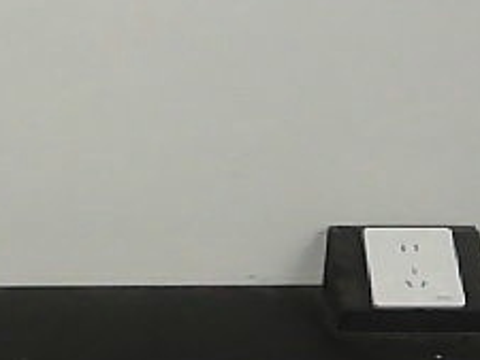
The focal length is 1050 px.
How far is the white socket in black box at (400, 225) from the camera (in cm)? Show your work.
Opposite edges: (327, 226), (472, 224)
Actual span ~ 14.4 cm
Apparent span = sqrt((472 - 327)**2 + (226 - 224)**2) = 145 px
Distance from the camera = focal length * actual span / apparent span = 1050 * 14.4 / 145 = 104.3 cm
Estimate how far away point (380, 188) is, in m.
1.020
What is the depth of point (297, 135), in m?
1.002
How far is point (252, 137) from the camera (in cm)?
100.4
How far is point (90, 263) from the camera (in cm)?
106.0
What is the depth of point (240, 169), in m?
1.017
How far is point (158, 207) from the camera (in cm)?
103.8
